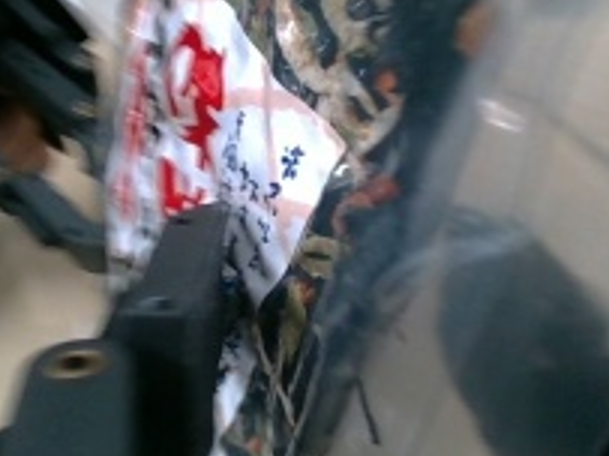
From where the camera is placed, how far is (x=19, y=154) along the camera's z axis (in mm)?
250

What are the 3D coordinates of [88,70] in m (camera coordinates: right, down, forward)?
(-0.080, -0.059, 0.237)

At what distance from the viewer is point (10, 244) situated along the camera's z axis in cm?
37.6

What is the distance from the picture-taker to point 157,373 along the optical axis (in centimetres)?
7.1

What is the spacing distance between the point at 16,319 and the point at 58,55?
5.88 inches

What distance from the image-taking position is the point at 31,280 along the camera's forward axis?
13.37 inches

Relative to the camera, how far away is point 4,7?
23.5 cm

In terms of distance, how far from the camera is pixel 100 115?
0.714 feet

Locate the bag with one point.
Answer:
(298,73)

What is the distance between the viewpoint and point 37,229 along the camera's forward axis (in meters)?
0.205

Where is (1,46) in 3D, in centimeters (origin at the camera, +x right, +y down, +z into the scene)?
(-11.2, -6.7, 23.3)

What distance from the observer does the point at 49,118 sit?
23.2 cm
